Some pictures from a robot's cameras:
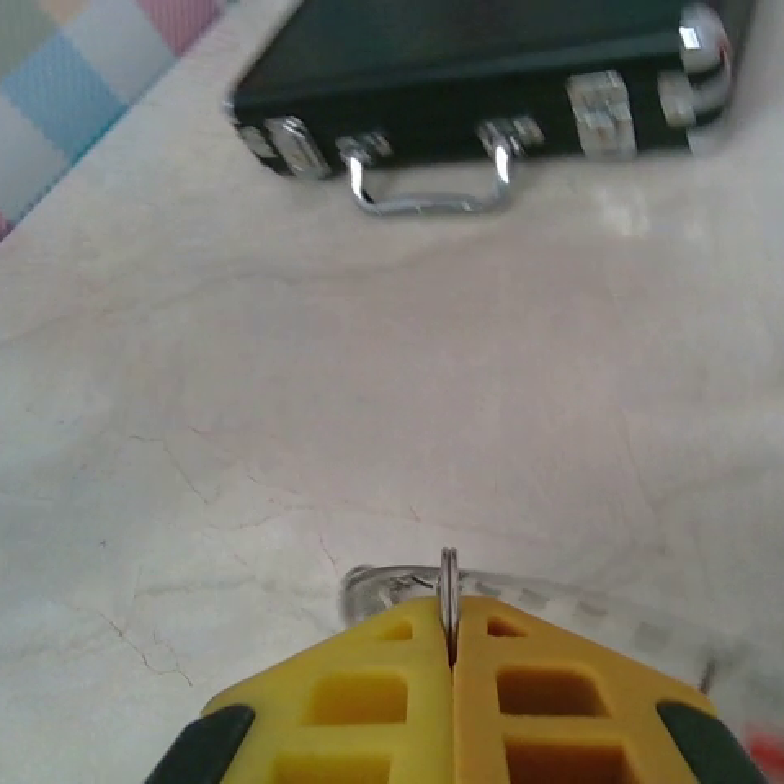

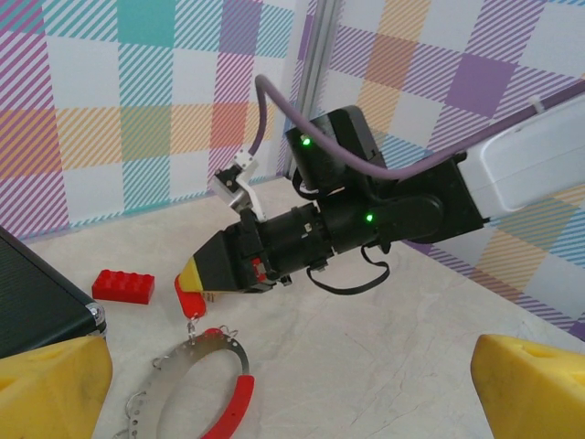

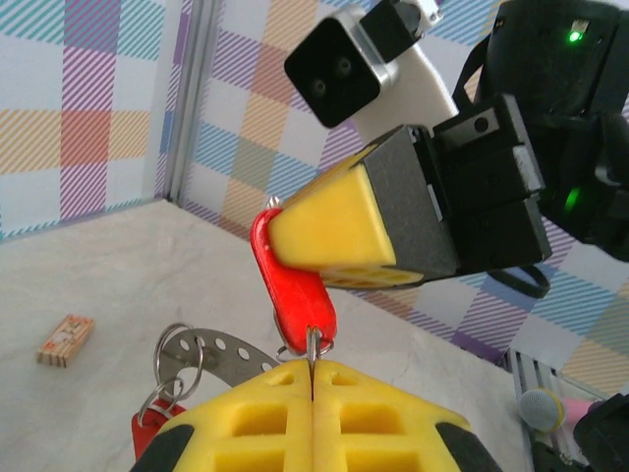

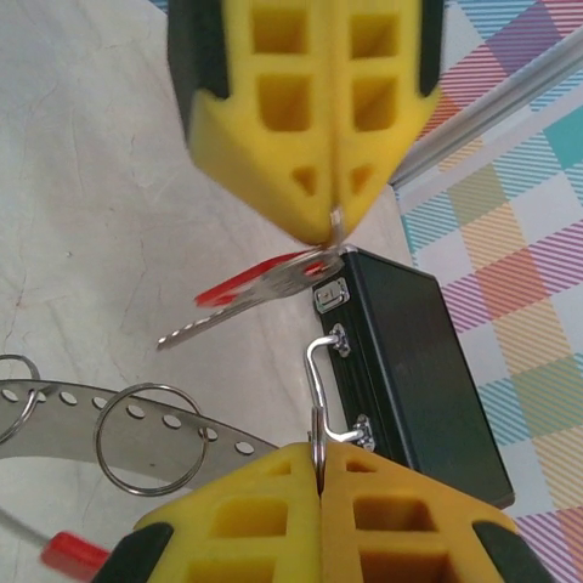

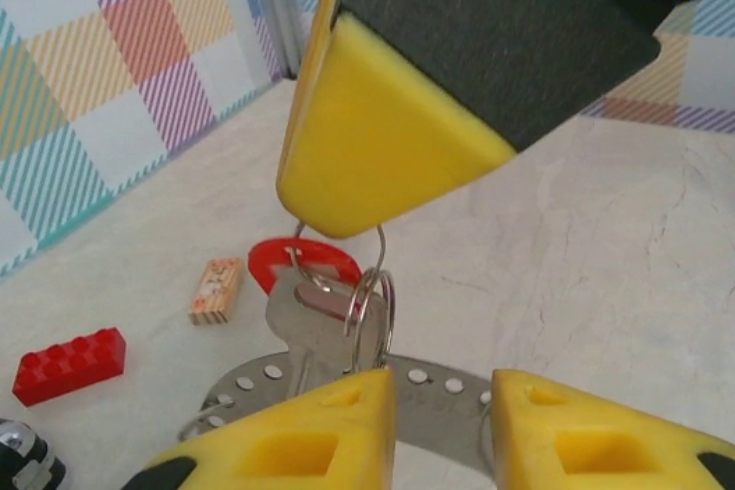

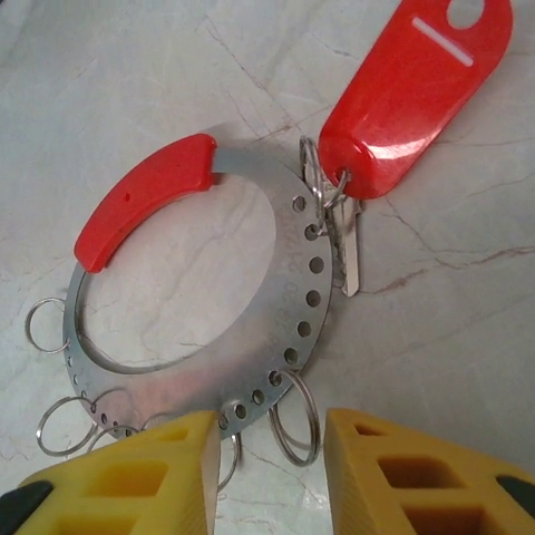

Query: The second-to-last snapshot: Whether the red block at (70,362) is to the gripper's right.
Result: Nope
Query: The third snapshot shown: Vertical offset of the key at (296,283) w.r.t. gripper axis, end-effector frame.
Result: 0.004 metres up
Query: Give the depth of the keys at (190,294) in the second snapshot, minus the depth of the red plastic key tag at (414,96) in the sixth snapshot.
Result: 0.267 metres
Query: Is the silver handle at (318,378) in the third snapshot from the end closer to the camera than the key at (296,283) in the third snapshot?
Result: Nope
